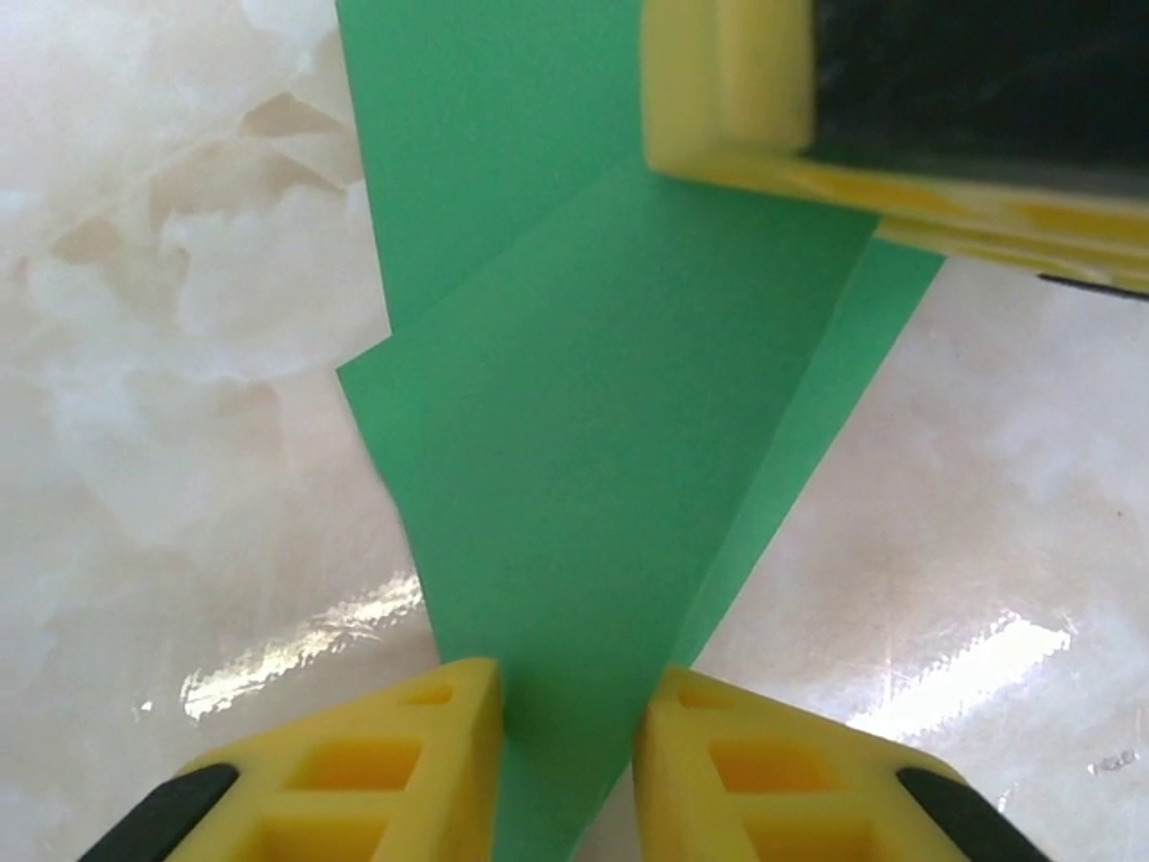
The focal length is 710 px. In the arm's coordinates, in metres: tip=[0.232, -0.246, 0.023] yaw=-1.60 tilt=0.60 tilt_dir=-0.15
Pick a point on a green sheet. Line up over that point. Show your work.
Green sheet: pixel (584, 387)
Spot straight below the gripper: (569, 695)
Gap right in the picture ≈ 0.000 m
Gap up in the picture ≈ 0.040 m
Picture right, in the arm's axes = (cos(yaw), sin(yaw)) = (cos(-1.60), sin(-1.60)) = (-0.029, -1.000)
Picture up, in the arm's axes = (-sin(yaw), cos(yaw)) = (1.000, -0.029)
Move = gap right · picture right + gap up · picture up = 0.000 · (-0.029, -1.000) + 0.040 · (1.000, -0.029) = (0.040, -0.001) m
Target = tip + move = (0.232, -0.246) + (0.040, -0.001) = (0.272, -0.247) m
Distance to move = √(0.040² + (-0.001)²) = 0.040 m
Lined up before moving (within 0.02 m)? 0.040 ≥ 0.02, so no
